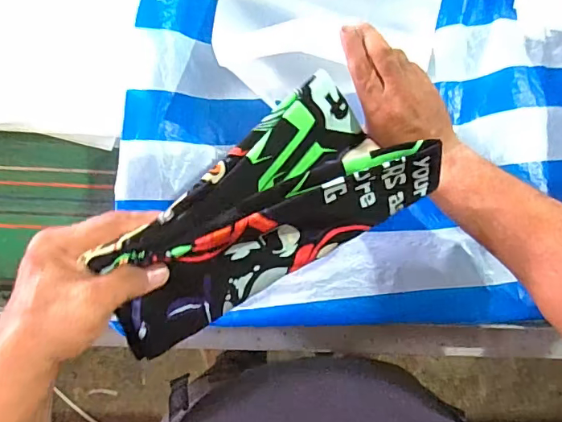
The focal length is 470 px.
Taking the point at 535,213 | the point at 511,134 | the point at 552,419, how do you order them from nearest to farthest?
the point at 535,213, the point at 552,419, the point at 511,134

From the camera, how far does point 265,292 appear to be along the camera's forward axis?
0.462 metres

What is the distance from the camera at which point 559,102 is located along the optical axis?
1.734 feet

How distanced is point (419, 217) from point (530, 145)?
0.489 feet

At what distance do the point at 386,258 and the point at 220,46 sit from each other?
0.275 metres

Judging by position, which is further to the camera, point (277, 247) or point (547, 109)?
point (547, 109)

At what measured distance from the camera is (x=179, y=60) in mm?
499

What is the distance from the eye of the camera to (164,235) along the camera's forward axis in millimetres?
336

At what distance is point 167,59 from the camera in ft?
1.618

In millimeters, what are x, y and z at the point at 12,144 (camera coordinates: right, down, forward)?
(-290, -72, 513)

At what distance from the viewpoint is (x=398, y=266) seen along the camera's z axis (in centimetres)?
47.0

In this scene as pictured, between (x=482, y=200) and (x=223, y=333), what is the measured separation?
0.298 meters

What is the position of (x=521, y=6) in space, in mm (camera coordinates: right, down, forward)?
(288, -244, 558)

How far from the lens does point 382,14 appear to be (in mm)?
556

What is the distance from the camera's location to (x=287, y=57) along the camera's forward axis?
519 millimetres

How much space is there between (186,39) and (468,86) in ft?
1.054

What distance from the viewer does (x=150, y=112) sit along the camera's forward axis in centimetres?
49.1

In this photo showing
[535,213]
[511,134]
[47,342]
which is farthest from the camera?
[511,134]

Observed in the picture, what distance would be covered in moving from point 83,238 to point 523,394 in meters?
0.449

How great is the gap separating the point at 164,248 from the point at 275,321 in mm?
175

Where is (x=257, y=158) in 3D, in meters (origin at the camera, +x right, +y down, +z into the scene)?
(-0.018, -0.042, 0.372)

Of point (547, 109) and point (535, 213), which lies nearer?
point (535, 213)
